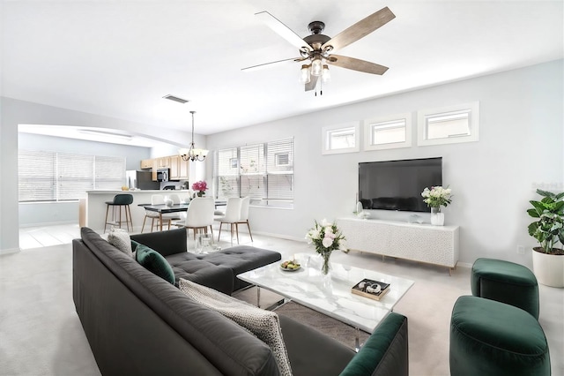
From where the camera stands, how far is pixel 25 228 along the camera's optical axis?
23.2 feet

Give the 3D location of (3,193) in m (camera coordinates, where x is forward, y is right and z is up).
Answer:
(4.35, -4.63, -0.10)

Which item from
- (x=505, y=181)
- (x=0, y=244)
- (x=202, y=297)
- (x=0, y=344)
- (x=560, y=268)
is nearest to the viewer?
(x=202, y=297)

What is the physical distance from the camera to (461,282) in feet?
10.6

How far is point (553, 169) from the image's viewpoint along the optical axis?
3.18 metres

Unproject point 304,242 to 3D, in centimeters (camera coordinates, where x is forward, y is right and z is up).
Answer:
(532, 46, -110)

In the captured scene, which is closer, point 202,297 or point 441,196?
point 202,297

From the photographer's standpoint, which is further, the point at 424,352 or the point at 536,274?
the point at 536,274

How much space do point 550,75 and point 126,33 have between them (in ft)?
16.0

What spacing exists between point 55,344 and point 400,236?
3.95 meters

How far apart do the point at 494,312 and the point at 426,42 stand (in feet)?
8.37

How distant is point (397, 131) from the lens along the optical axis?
4.39m

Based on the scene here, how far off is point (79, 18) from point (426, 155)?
4512 millimetres

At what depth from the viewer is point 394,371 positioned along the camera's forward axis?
90 centimetres

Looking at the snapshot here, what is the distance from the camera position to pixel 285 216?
18.9ft

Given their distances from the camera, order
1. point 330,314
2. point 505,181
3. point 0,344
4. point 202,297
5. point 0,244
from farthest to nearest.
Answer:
1. point 0,244
2. point 505,181
3. point 0,344
4. point 330,314
5. point 202,297

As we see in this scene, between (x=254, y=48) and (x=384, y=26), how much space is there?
1.33 m

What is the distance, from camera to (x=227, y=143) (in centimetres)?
700

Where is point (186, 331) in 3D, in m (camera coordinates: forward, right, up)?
(0.78, -0.29, -0.43)

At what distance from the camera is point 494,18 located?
2361mm

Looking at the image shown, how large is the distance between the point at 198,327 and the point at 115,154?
1029cm

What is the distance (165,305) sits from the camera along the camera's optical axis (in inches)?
35.9

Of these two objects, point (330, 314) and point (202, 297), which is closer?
point (202, 297)
